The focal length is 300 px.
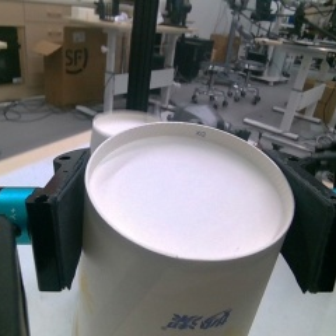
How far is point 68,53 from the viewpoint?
7.722 feet

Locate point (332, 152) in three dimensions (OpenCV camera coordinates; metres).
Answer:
(0.184, -0.018, 0.354)

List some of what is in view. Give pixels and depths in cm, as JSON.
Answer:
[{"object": "cup", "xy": [181, 280], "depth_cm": 7.1}]

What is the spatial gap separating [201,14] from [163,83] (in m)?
2.00

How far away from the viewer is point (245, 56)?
4.38 metres

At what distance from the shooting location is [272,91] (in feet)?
13.85

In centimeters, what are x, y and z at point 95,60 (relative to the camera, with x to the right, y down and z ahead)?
(-62.2, -91.7, 256.2)

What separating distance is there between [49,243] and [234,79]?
4.47m

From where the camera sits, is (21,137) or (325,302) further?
(21,137)

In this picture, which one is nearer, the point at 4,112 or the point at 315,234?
the point at 315,234

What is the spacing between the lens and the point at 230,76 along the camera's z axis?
4214 mm

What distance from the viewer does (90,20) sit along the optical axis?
7.097 ft

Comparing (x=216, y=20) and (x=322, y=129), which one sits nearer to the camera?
(x=322, y=129)

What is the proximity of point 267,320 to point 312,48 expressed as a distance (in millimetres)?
1404

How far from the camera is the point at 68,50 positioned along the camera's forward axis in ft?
7.70

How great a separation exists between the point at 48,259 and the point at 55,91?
270.9 cm

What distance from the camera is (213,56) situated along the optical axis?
444.8cm

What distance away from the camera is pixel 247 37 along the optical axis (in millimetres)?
4263
